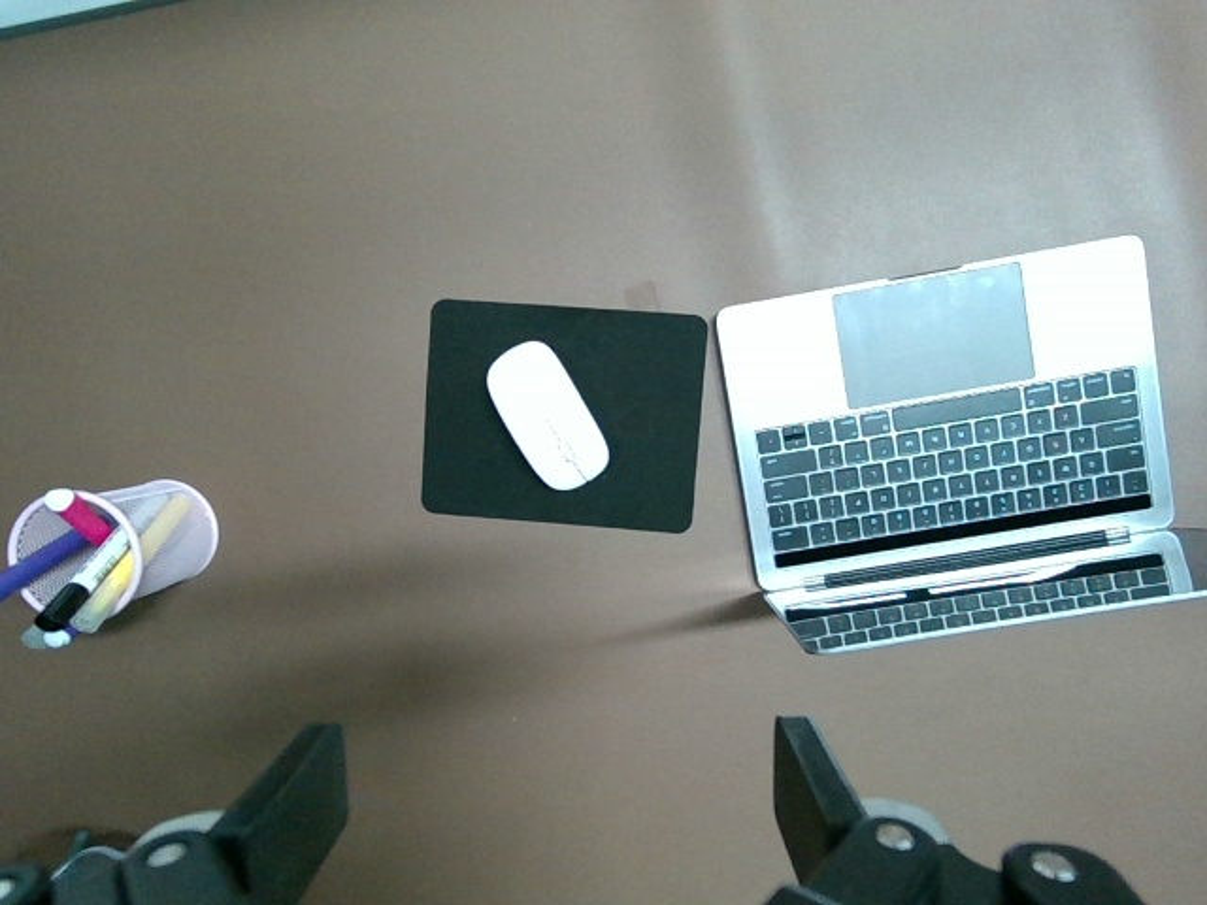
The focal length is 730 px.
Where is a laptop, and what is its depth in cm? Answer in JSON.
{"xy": [949, 432], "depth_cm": 52.7}
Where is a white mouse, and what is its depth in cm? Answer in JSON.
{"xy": [534, 394], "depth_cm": 52.6}
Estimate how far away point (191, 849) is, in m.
0.104
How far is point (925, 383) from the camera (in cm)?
52.5
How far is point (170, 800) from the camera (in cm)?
59.3
